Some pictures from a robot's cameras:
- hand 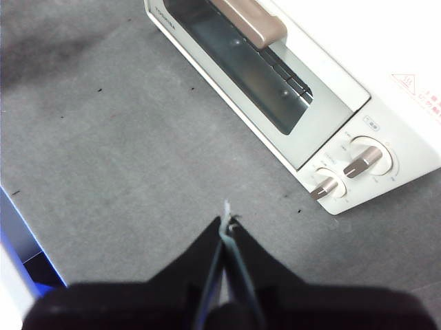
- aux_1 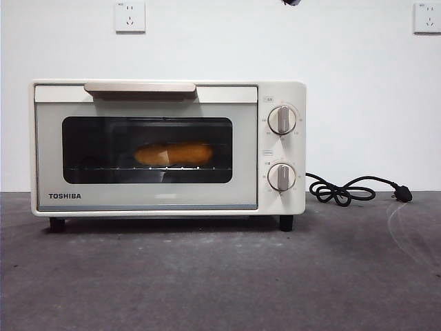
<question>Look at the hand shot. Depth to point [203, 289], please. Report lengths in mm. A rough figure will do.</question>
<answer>79 millimeters</answer>
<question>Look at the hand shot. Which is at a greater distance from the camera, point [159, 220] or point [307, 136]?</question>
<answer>Point [159, 220]</answer>
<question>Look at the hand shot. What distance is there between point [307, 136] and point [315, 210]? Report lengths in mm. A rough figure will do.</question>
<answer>121 millimeters</answer>
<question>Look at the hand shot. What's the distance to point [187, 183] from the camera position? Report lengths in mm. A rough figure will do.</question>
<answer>377 millimeters</answer>
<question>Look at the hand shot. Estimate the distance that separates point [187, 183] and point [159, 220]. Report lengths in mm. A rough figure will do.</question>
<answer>55 millimeters</answer>
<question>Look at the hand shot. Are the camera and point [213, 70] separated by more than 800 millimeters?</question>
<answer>Nope</answer>
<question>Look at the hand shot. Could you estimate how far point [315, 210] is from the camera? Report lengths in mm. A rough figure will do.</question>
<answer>385 millimeters</answer>
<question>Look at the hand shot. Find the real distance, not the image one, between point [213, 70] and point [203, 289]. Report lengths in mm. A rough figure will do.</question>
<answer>332 millimeters</answer>
